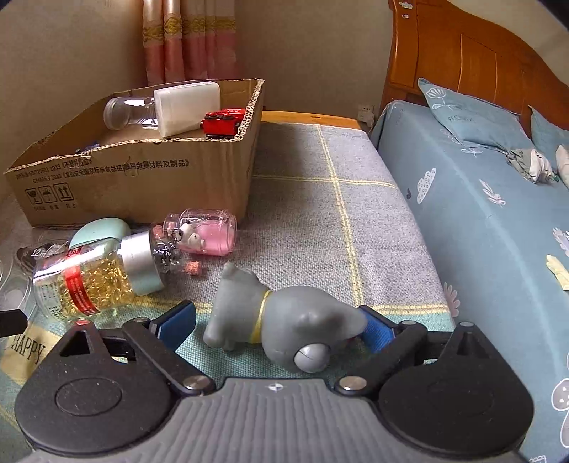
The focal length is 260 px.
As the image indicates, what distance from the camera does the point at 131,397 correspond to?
46mm

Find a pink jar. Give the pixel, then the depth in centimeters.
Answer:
[210, 235], 17.7 centimeters

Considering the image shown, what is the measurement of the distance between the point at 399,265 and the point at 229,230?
13.2 centimetres

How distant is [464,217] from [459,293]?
0.18 metres

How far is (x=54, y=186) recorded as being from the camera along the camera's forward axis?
0.17 m

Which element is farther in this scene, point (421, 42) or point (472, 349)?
point (421, 42)

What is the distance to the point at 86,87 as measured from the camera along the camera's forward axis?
0.39m

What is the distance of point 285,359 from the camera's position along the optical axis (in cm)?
10.3

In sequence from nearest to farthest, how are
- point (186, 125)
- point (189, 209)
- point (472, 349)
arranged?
point (472, 349)
point (189, 209)
point (186, 125)

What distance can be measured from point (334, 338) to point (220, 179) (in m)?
0.13

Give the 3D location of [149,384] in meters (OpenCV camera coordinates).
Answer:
(-0.031, 0.034, 0.052)

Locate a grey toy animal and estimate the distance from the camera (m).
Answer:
(285, 313), 0.102 m

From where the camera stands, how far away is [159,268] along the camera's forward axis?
0.15 meters

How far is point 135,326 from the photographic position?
8.3 cm

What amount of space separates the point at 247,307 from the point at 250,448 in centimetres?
7.7

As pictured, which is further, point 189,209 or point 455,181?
point 455,181

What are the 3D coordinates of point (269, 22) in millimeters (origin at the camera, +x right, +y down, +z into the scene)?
(-33, -1053, 928)

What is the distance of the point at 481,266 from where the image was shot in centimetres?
44.8

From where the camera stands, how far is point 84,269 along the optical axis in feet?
0.41
